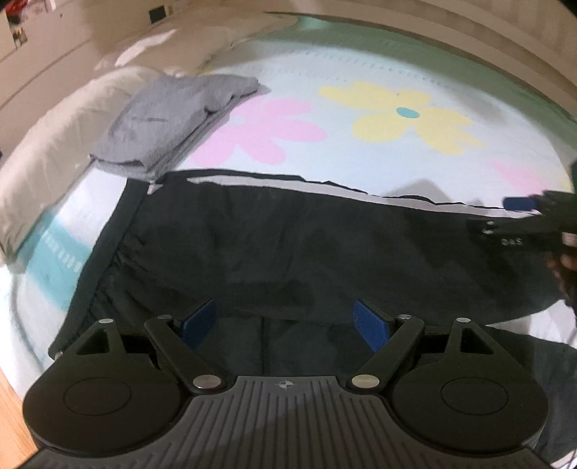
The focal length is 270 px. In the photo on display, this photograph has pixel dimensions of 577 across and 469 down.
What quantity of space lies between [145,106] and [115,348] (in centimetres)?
51.6

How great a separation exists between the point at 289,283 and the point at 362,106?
390 millimetres

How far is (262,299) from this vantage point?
0.864 feet

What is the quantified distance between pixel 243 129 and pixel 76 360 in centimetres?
43.1

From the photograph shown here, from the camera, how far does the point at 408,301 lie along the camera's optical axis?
24.6cm

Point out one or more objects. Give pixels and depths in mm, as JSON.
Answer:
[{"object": "folded grey garment", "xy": [166, 126], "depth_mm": 385}, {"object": "bed", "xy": [361, 65], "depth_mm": 577}, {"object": "pink flower", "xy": [260, 130], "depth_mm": 419}]

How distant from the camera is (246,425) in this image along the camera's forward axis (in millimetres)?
47

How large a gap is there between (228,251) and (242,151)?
0.582ft

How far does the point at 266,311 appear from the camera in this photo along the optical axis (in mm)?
258

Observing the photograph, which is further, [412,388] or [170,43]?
[170,43]

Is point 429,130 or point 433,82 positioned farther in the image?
point 433,82

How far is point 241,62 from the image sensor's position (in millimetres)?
591

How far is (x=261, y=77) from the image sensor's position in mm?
533

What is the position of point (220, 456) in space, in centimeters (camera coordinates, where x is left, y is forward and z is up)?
(1.3, 3.8, -4.1)

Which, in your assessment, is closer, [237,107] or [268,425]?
[268,425]

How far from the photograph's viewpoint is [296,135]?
1.343 feet

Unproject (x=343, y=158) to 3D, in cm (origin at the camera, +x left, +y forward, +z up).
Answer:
(-8.2, 38.1, 12.6)

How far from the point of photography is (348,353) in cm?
23.3
